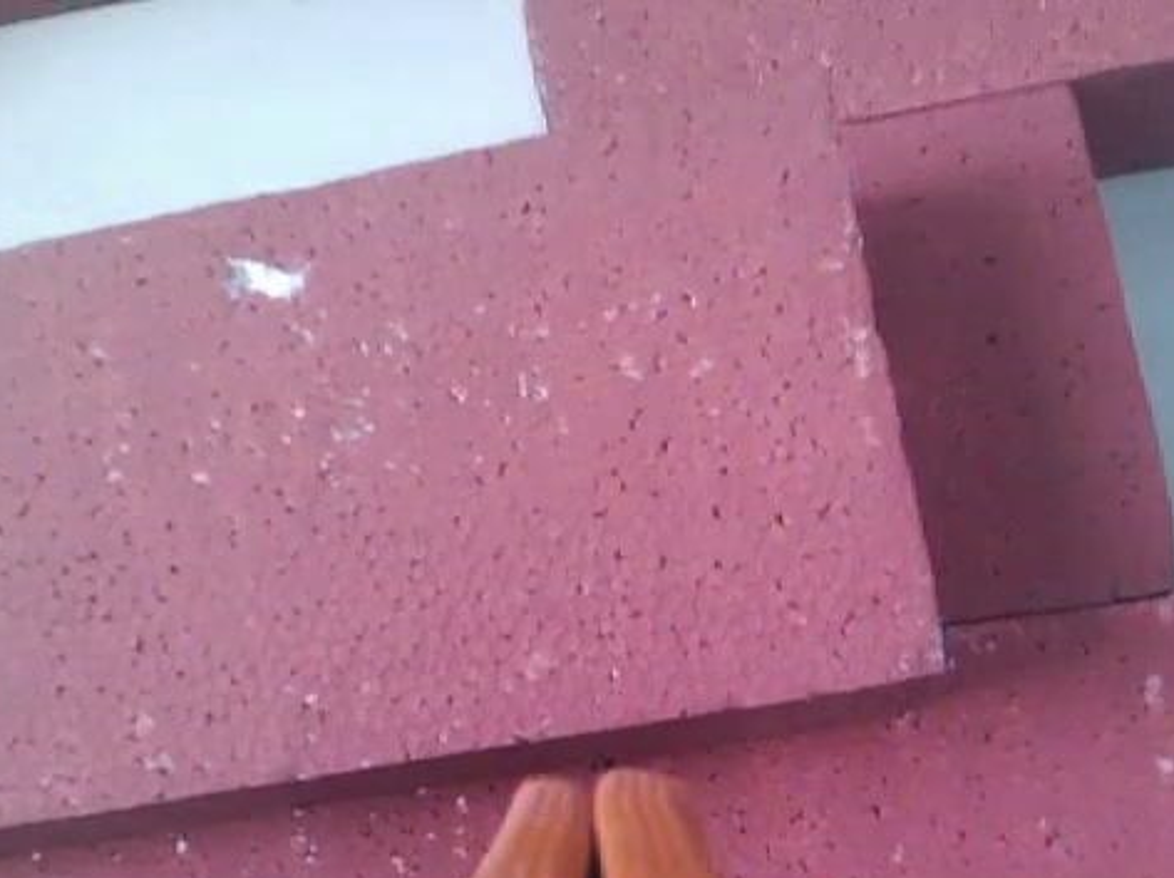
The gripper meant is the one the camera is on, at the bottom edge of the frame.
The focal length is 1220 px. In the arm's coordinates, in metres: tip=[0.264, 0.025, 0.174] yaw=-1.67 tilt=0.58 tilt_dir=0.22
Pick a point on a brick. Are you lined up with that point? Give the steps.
Brick: pixel (991, 259)
Where the gripper would land: (725, 823)
Error right in the image ≈ 0.060 m
Error up in the image ≈ 0.125 m
Image right, in the arm's axes = (cos(yaw), sin(yaw)) = (cos(-1.67), sin(-1.67)) = (-0.099, -0.995)
Image up, in the arm's axes = (-sin(yaw), cos(yaw)) = (0.995, -0.099)
Move = error right * image right + error up * image up = 0.060 * (-0.099, -0.995) + 0.125 * (0.995, -0.099) = (0.118, -0.072) m
Goal = tip + move = (0.264, 0.025) + (0.118, -0.072) = (0.382, -0.047) m
Length of the move = sqrt(0.118^2 + (-0.072)^2) = 0.138 m
Lined up (within 0.02 m)? 0.138 >= 0.02, so no
